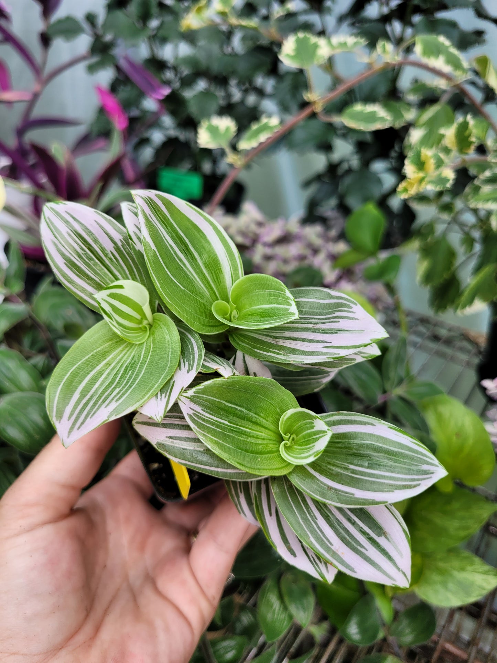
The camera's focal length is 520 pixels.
How far do you reckon the striped leaf seen at x=368, y=464 is from the yellow plant tag seen at x=181, y=478?
Answer: about 81 mm
Looking at the striped leaf seen at x=368, y=464, how wide is it?
Answer: about 34 mm
The length of the variegated tradescantia plant is what?
Answer: about 194 mm
Given the yellow plant tag seen at x=181, y=478 and the variegated tradescantia plant, return the one farther from the camera.
Answer: the yellow plant tag
In terms of depth, which comes first from the camera: the striped leaf seen at x=368, y=464 or the green tag in background seen at x=180, y=183?
Answer: the striped leaf
